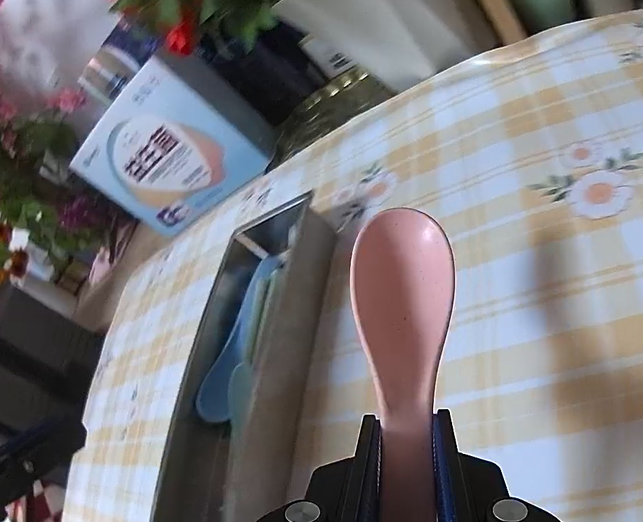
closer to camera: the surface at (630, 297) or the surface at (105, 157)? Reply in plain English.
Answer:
The surface at (630, 297), by the look of it.
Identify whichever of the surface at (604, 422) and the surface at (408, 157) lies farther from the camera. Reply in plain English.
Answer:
I'd go with the surface at (408, 157).
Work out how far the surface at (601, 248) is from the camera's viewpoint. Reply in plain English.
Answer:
Approximately 0.184 m.
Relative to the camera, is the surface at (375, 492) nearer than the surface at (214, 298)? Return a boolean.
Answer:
true
